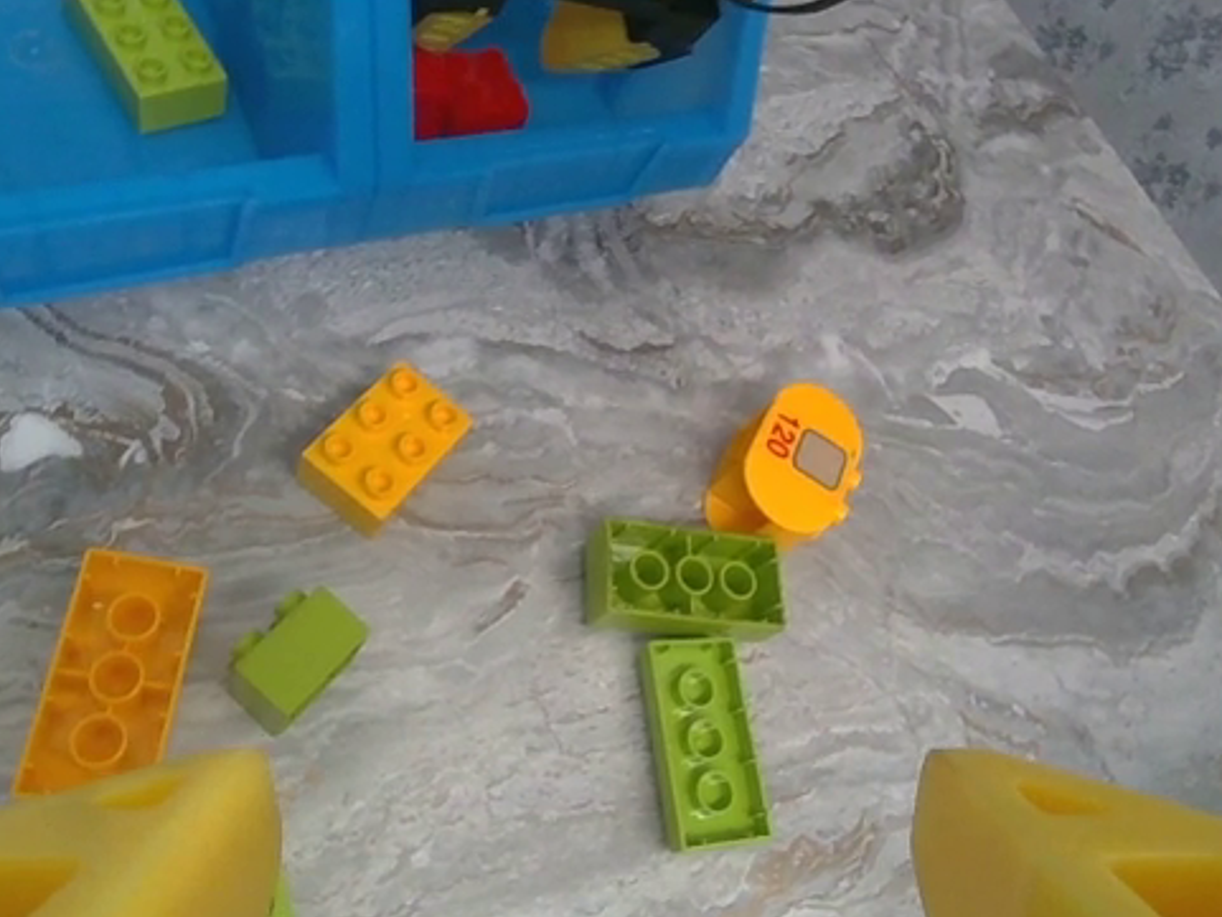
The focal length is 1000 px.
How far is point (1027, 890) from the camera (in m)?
0.07
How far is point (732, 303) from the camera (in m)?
0.42
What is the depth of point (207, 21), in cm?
37.7
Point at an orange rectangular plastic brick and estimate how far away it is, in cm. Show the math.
Position in the image: (102, 722)
Edge pixels: (51, 663), (177, 702)
Size in the image = sqrt((177 - 51)**2 + (702 - 663)**2) = 132 px
Actual size ~ 3.2 cm
Distance = focal length * actual size / size in the image = 1000 * 3.2 / 132 = 24.2 cm
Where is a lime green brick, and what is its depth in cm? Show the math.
Position in the image: (130, 21)
Edge pixels: (99, 64), (183, 12)
Size in the image = sqrt((183 - 99)**2 + (64 - 12)**2) = 99 px
Actual size ~ 3.4 cm
Distance = focal length * actual size / size in the image = 1000 * 3.4 / 99 = 34.3 cm
